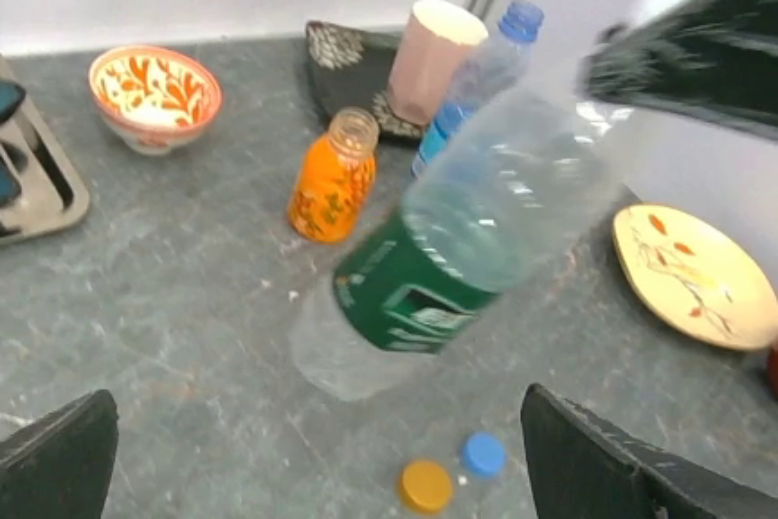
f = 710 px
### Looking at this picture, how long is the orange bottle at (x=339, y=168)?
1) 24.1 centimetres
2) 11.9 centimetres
2

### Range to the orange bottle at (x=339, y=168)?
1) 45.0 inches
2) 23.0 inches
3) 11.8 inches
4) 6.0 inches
2

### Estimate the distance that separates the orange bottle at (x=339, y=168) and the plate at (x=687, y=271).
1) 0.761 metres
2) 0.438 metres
2

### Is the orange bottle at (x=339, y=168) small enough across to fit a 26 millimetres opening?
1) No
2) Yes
1

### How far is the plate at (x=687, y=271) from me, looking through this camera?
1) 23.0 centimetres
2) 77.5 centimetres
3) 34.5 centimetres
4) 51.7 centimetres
2

